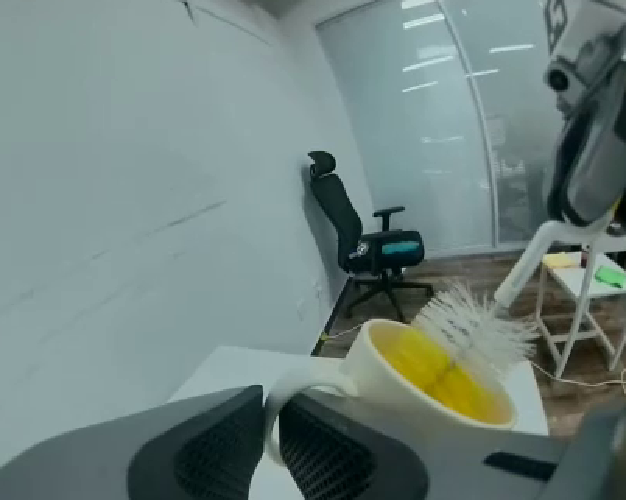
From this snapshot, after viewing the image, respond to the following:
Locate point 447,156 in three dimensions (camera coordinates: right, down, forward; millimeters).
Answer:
(1196, -825, 1966)

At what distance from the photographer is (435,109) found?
6.062 feet

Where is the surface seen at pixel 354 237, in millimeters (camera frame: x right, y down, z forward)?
(298, -91, 1727)

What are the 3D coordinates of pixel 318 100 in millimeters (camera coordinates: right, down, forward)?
(91, -1387, 2052)

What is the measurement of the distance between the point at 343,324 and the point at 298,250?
2.334 feet

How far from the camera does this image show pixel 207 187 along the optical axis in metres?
0.81

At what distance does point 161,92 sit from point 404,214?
7.065 feet

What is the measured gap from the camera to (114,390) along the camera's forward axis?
1.284 ft

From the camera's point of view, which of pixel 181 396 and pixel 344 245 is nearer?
pixel 181 396

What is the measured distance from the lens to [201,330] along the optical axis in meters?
0.69

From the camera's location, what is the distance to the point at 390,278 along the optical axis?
6.069 ft

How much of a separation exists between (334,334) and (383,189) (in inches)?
56.27

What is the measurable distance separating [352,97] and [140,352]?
7.877 ft

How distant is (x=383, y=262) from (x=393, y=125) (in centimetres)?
130.9

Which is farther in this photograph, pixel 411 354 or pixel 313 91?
pixel 313 91

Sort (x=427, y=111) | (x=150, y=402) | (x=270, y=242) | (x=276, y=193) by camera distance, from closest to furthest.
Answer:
1. (x=150, y=402)
2. (x=270, y=242)
3. (x=276, y=193)
4. (x=427, y=111)

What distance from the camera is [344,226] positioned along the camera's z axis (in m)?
1.65

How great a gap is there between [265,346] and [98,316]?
713 millimetres

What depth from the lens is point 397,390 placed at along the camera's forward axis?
3.21 inches

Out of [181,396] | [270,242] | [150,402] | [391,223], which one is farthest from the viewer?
[391,223]

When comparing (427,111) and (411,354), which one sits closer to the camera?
(411,354)

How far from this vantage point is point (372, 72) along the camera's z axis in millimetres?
1868

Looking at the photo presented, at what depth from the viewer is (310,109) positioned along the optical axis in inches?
79.32
